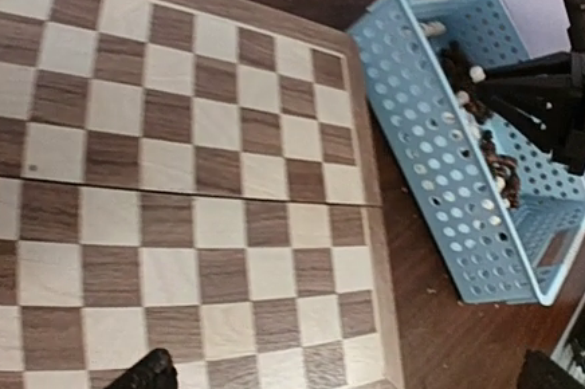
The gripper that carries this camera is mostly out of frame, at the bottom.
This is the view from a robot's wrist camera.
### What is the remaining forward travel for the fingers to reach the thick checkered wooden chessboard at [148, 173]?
About 13.0 centimetres

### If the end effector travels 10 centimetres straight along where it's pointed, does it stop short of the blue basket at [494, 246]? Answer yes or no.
Yes

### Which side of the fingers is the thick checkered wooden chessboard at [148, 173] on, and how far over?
Left 10.4 centimetres

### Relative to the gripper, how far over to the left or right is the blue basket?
Right 11.6 centimetres

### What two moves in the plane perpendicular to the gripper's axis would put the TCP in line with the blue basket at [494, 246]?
Right 11.6 centimetres and down 12.6 centimetres

